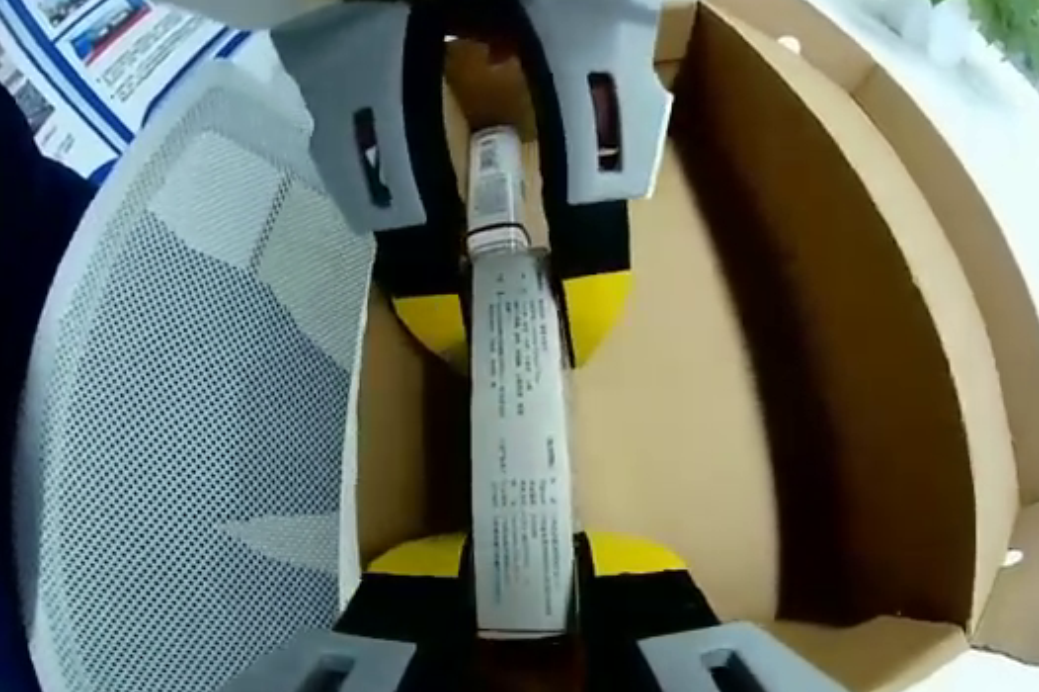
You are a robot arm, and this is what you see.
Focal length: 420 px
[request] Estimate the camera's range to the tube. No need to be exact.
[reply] Roughly 0.11 meters.
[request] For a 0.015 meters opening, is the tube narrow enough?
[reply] No.
